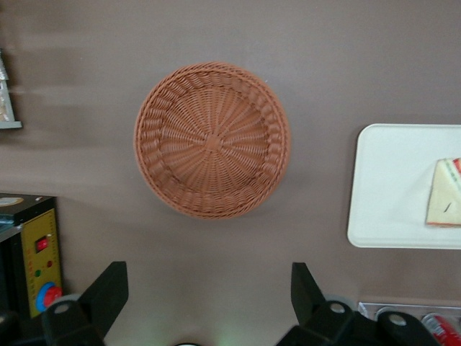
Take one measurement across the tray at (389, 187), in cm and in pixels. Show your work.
True size ≈ 26.9 cm
Opposite edges: (404, 124), (404, 247)
Size in the image = 247 - 124 = 123 px
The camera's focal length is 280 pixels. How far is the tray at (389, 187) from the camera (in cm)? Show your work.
Depth = focal length * true size / size in the image = 280 * 26.9 / 123 = 61.2 cm
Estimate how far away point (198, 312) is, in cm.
66.5
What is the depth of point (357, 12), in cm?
51.6
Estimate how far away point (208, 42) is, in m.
0.533
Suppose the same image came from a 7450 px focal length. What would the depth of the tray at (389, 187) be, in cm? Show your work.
Depth = focal length * true size / size in the image = 7450 * 26.9 / 123 = 1629.3 cm
